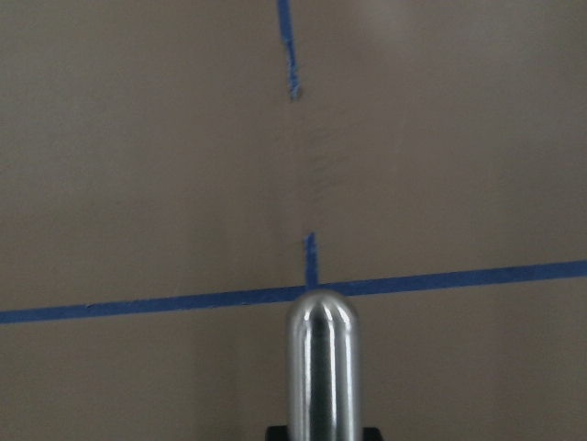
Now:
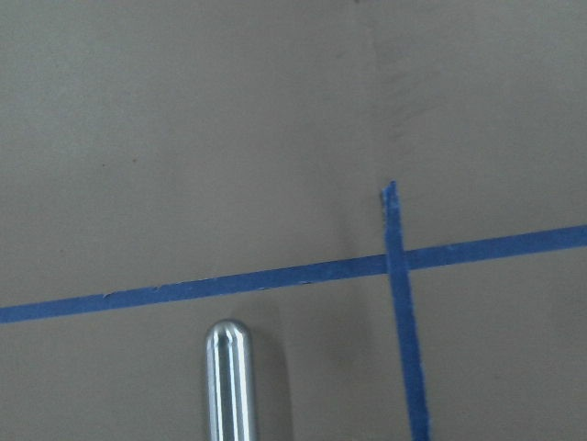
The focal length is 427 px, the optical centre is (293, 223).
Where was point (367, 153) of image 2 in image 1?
[296, 211]
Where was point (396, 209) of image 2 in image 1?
[314, 253]
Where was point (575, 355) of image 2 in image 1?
[429, 364]
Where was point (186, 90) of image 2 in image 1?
[166, 152]
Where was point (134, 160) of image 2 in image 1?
[120, 202]
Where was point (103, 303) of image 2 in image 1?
[85, 312]
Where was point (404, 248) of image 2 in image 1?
[319, 282]
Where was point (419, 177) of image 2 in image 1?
[332, 231]
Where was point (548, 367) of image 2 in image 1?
[410, 373]
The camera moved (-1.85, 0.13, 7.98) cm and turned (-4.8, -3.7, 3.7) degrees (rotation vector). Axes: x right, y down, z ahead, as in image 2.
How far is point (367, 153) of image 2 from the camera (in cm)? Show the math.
Same point in image 1: (296, 211)
Lens distortion: small
With the camera's turn undone = (296, 211) rotated by (4.8, 3.7, -3.7) degrees = (322, 174)
Shift in x = 322 − 367 = -45 px
Pixels from centre = 322 − 293 = 29 px
Depth = (focal length × move right − pixels from centre × move ahead) / shift = (427 × (-1.85) − 29 × 7.98) / (-45) = (-789.95 − 231.42) / (-45) = -1021.37 / (-45) = 22.7 cm
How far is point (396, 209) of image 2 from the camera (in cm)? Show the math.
Same point in image 1: (314, 253)
Lens distortion: small
With the camera's turn undone = (314, 253) rotated by (4.8, 3.7, -3.7) degrees = (342, 215)
Shift in x = 342 − 396 = -54 px
Pixels from centre = 342 − 293 = 49 px
Depth = (focal length × move right − pixels from centre × move ahead) / shift = (427 × (-1.85) − 49 × 7.98) / (-54) = (-789.95 − 391.02) / (-54) = -1180.97 / (-54) = 21.9 cm
